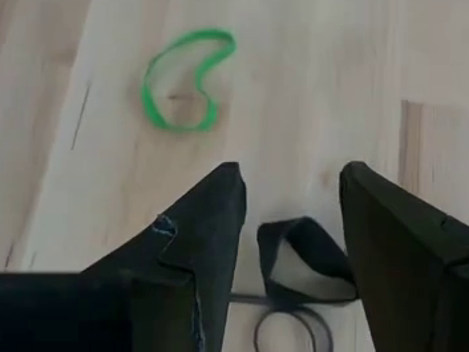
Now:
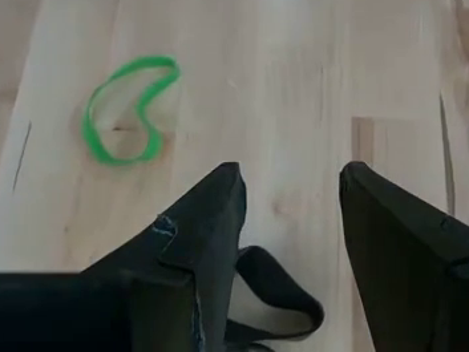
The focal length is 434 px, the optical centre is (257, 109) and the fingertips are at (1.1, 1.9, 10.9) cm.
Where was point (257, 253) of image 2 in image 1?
[306, 223]
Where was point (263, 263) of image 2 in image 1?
[312, 233]
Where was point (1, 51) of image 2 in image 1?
[60, 12]
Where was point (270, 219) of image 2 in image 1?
[319, 190]
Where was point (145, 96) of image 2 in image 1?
[202, 67]
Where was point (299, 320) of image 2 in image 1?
[342, 287]
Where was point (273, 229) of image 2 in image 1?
[322, 199]
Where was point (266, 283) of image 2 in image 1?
[313, 251]
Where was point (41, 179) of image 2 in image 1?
[100, 139]
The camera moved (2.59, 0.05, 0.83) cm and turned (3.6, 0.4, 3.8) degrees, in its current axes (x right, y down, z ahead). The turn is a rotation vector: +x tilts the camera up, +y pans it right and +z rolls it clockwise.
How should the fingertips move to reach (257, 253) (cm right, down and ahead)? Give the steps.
Same point in image 1: (306, 223)
Lens distortion: small
Corrected for the turn = (306, 223) rotated by (-3.6, -0.4, -3.8) degrees = (312, 249)
Disparity in x = 312 - 257 = 55 px
Pixels from centre = 312 - 257 = 55 px
Depth = (focal length × move right - pixels from centre × move ahead) / disparity = (434 × 2.59 - 55 × 0.83) / 55 = (1124.06 - 45.65) / 55 = 1078.41 / 55 = 19.6 cm
Right of the camera = (x - centre x) × depth / focal length = (257 - 257) × 19.6 / 434 = 0.0 cm
Down from the camera = (y - centre y) × depth / focal length = (253 - 109) × 19.6 / 434 = 6.5 cm
From the fingertips = (right, down, depth) - fingertips = (0.0, 6.5, 19.6) - (1.1, 1.9, 10.9) = (-1.1, 4.6, 8.7) cm
Between the fingers? no
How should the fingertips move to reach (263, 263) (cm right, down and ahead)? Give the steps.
Same point in image 1: (312, 233)
Lens distortion: small
Corrected for the turn = (312, 233) rotated by (-3.6, -0.4, -3.8) degrees = (319, 259)
Disparity in x = 319 - 263 = 56 px
Pixels from centre = 319 - 257 = 62 px
Depth = (focal length × move right - pixels from centre × move ahead) / disparity = (434 × 2.59 - 62 × 0.83) / 56 = (1124.06 - 51.46) / 56 = 1072.6 / 56 = 19.2 cm
Right of the camera = (x - centre x) × depth / focal length = (263 - 257) × 19.2 / 434 = 0.3 cm
Down from the camera = (y - centre y) × depth / focal length = (263 - 109) × 19.2 / 434 = 6.8 cm
From the fingertips = (right, down, depth) - fingertips = (0.3, 6.8, 19.2) - (1.1, 1.9, 10.9) = (-0.8, 4.9, 8.3) cm
Between the fingers? no
